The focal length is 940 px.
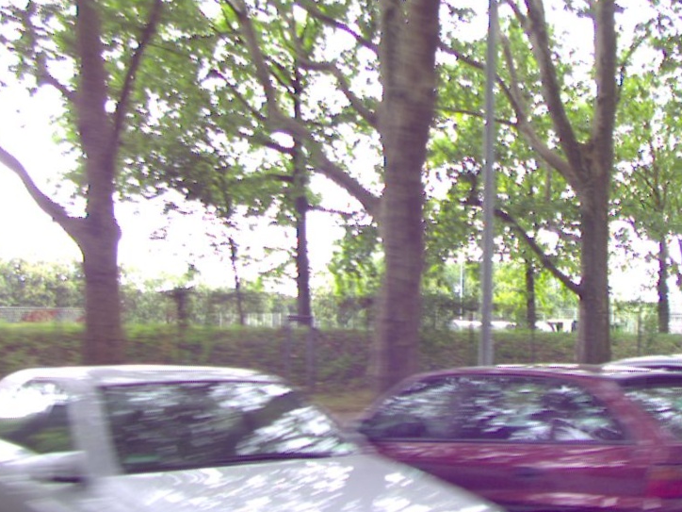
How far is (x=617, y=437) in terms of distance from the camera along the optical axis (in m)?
5.15

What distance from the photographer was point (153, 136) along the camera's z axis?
2710 cm

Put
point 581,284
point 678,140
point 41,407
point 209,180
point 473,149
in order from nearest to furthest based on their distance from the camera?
1. point 41,407
2. point 678,140
3. point 581,284
4. point 473,149
5. point 209,180

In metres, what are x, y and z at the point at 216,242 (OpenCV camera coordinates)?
(-3.64, -0.35, 27.43)

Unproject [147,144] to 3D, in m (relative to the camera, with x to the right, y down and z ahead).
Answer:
(-5.56, -3.05, 27.26)

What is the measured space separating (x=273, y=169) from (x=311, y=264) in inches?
142

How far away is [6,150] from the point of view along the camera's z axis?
53.2 feet

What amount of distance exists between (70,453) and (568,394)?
9.41 ft

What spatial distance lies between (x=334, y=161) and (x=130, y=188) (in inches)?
290

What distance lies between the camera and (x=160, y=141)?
1052 inches

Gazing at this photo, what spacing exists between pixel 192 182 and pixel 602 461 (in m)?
24.2

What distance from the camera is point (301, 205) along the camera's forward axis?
109 ft

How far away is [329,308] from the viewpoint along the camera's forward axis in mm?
20092

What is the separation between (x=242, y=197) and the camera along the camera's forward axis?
30.2 meters

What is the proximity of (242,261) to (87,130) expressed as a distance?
1367 cm

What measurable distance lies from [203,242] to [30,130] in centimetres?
818

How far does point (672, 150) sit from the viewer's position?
50.0 feet

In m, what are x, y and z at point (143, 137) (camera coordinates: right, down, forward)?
(-5.26, -3.01, 25.36)

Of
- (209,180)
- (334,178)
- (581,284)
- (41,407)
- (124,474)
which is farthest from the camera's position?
(209,180)

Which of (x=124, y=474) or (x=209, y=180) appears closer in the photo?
(x=124, y=474)

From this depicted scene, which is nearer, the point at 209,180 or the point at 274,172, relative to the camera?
the point at 209,180

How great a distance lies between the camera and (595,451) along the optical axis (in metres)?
5.19

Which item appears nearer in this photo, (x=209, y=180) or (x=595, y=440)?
(x=595, y=440)
